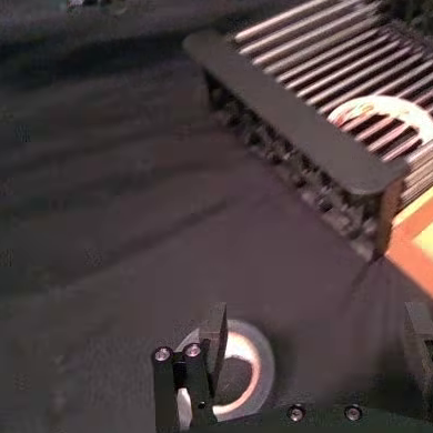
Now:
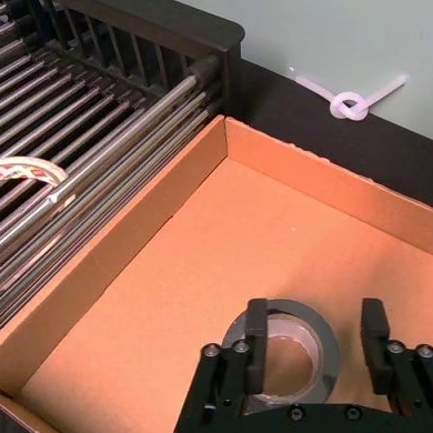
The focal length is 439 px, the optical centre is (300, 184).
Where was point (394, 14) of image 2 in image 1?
out of view
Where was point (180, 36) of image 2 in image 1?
out of view
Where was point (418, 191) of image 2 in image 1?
out of view
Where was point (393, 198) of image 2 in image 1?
out of view
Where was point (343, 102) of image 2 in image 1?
out of view
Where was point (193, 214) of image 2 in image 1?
out of view
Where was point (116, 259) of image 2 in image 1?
out of view
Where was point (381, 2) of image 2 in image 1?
out of view
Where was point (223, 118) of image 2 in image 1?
out of view
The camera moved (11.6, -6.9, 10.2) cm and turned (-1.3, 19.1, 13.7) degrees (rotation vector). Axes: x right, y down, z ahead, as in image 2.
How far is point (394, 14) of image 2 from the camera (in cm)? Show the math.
Same point in image 1: out of view, so can't triangulate
Depth ≈ 29.7 cm
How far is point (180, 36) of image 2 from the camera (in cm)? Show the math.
Same point in image 1: out of view, so can't triangulate
Depth ≈ 28.0 cm
